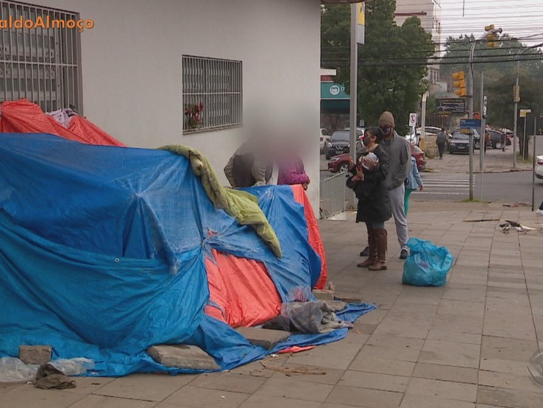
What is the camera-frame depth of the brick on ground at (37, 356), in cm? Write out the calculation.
Edges: (18, 354), (52, 354)
Physical size parallel to the image plane ≈ 22.8 cm
Size in the image = 52 - 18 = 34 px
Focal length ≈ 740 px
Distance = focal length × physical size / size in the image = 740 × 22.8 / 34 = 496.2 cm
